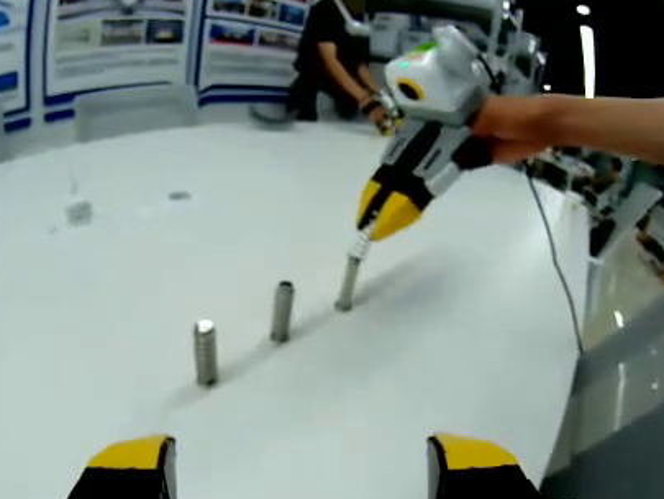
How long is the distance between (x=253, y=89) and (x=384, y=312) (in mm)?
2466

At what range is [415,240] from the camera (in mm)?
525

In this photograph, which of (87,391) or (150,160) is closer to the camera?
(87,391)

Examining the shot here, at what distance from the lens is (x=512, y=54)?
7.496 feet

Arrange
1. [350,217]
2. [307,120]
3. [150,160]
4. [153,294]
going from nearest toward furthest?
1. [153,294]
2. [350,217]
3. [150,160]
4. [307,120]

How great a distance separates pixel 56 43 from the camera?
47.08 inches

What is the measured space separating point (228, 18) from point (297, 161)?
1.874 m

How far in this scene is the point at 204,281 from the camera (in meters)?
0.342

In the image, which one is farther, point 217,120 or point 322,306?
point 217,120

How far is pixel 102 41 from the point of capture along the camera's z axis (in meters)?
1.405

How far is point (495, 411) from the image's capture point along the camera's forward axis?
10.05 inches

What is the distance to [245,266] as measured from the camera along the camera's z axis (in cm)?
38.0

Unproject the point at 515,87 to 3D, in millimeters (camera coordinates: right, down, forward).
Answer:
(1775, -1555, 2736)

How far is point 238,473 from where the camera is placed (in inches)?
6.96

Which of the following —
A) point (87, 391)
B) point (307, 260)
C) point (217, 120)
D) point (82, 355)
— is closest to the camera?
point (87, 391)

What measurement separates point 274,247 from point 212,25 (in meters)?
2.188

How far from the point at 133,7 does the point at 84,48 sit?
1.237 ft

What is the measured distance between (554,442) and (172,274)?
16.27 inches

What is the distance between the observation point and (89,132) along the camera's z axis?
31.70 inches

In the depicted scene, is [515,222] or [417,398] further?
[515,222]

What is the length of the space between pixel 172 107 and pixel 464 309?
1.050 m

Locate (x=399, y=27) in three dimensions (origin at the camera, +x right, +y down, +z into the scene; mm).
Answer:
(581, -1790, 2360)

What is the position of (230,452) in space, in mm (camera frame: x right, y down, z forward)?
(-63, 129, 189)
